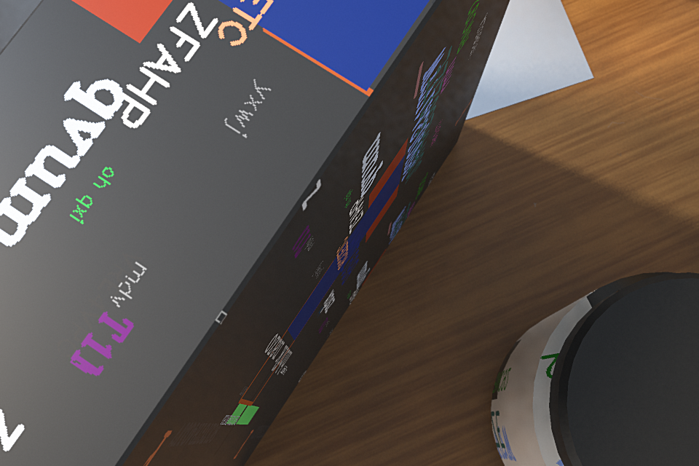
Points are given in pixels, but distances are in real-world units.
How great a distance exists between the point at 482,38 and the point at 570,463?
118 mm

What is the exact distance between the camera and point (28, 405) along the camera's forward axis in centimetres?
13.8

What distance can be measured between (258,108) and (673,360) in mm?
151

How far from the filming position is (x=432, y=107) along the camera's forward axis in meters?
0.227

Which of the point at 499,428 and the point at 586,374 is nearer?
the point at 586,374

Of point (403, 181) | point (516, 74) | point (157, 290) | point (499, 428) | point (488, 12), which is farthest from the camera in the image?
point (516, 74)

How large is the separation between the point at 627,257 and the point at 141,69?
25.6 cm

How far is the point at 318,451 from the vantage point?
13.37 inches

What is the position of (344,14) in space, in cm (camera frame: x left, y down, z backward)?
(0.1, -3.8, -15.2)

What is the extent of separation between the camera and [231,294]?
0.465 feet

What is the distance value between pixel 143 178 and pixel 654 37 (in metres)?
0.292

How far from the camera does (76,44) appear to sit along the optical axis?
151 mm

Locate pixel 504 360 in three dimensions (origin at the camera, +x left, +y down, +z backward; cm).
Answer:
(-5.9, 4.9, -34.0)

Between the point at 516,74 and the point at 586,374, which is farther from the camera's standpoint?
the point at 516,74

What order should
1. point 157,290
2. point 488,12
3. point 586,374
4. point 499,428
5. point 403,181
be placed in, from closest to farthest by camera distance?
1. point 157,290
2. point 488,12
3. point 586,374
4. point 403,181
5. point 499,428

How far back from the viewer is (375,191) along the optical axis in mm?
220

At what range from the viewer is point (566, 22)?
37.8 centimetres

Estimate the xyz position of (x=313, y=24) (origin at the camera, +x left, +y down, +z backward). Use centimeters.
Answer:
(0.6, -3.6, -15.2)

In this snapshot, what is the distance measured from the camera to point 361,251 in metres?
0.274

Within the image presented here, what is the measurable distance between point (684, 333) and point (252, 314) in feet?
0.451

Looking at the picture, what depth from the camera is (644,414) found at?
0.787 feet

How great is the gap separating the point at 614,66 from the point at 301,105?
0.260 m
